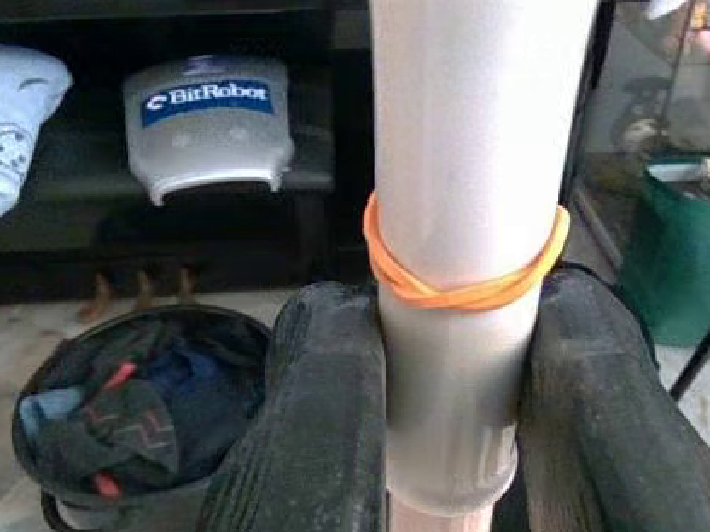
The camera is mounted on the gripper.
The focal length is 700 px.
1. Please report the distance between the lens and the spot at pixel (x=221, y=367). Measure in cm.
77.2 centimeters.
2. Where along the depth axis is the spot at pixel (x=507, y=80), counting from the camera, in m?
0.062 meters.
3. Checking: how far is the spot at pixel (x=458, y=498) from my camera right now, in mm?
103 millimeters.
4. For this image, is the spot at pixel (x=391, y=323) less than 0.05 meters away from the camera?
No.
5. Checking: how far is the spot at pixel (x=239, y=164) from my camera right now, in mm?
693 millimeters.
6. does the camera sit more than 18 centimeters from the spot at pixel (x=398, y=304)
No.
